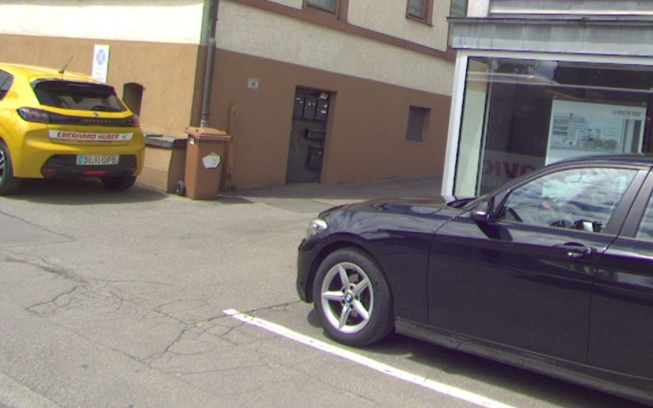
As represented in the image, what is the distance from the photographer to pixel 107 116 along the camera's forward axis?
367 inches

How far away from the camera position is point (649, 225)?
3740mm

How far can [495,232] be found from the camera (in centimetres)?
409

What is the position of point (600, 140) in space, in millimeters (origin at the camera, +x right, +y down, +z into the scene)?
(2467, -542, 6193)

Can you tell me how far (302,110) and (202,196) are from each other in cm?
269

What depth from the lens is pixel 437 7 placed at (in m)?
14.4

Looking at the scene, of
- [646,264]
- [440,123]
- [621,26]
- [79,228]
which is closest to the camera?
[646,264]

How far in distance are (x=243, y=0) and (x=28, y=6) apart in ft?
16.0

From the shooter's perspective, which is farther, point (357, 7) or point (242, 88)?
point (357, 7)

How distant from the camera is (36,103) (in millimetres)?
9024

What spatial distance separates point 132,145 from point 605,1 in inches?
241

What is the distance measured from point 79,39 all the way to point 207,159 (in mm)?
3842

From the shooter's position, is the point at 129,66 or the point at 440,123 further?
the point at 440,123

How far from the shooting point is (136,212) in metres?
8.97

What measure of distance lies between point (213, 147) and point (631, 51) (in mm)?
6051

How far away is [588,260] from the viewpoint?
359cm

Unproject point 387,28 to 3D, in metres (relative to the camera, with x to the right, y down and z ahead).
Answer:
(1.14, -3.15, 13.29)

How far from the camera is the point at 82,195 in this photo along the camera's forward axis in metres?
9.59

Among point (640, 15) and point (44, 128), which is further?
point (44, 128)

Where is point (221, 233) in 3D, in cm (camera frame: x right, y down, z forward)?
(-109, 30, 817)

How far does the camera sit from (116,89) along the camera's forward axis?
1166cm

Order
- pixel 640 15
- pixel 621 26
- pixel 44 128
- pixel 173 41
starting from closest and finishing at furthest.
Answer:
1. pixel 621 26
2. pixel 640 15
3. pixel 44 128
4. pixel 173 41

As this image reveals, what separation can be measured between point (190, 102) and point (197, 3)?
136 centimetres
